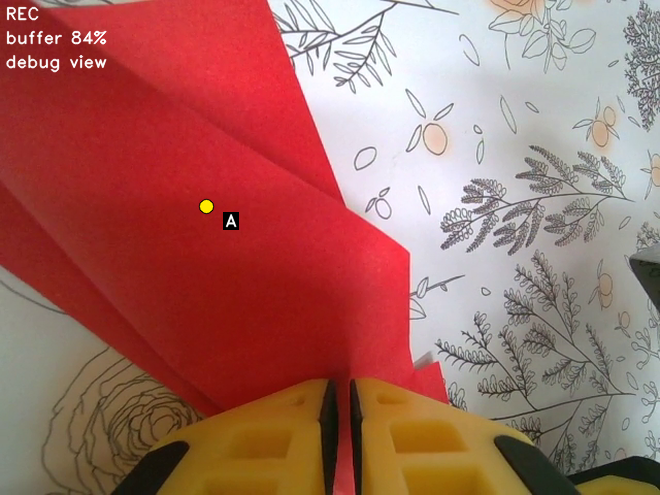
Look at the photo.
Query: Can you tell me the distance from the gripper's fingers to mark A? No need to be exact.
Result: Something like 5 cm.
